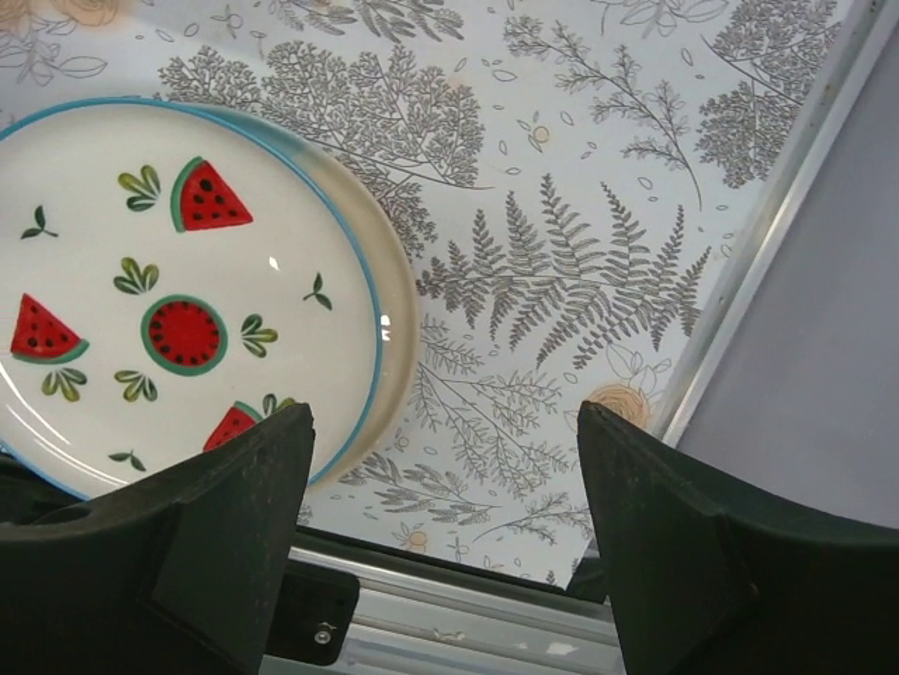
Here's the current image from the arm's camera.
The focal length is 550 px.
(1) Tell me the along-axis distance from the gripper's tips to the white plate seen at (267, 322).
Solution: About 3.9 in.
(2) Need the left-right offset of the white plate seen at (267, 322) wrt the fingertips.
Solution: 3.5 in left.
